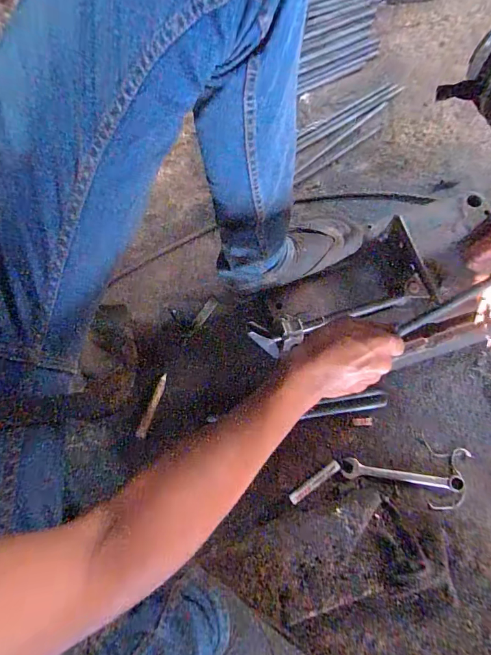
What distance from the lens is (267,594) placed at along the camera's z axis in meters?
0.534

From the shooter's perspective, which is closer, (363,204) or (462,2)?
(363,204)

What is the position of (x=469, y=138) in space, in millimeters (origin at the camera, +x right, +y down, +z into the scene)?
(487, -411, 820)

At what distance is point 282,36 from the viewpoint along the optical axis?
0.309 meters

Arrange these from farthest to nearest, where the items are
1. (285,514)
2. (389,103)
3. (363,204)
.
(389,103)
(363,204)
(285,514)

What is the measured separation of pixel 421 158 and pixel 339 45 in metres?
0.344

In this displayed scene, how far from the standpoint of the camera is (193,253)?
0.780 metres

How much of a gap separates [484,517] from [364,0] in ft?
3.657

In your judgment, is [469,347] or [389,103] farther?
[389,103]

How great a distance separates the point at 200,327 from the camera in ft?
2.380

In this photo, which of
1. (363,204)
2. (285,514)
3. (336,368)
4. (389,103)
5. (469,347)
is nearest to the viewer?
(336,368)

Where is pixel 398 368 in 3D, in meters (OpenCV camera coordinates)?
(0.276, 0.074, 0.682)

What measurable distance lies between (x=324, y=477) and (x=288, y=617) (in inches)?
7.94

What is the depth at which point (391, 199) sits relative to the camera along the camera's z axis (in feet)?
2.591

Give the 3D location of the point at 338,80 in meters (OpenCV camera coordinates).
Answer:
(0.218, -0.577, 0.884)

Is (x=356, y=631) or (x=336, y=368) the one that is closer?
(x=336, y=368)

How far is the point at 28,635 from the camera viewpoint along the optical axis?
8.50 inches

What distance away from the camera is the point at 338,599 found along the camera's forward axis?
55.9 centimetres

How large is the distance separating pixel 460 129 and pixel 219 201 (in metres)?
0.677

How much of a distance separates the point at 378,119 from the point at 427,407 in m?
0.642

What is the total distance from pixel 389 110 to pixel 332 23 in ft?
0.816

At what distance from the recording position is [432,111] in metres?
0.860

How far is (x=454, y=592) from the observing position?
0.579m
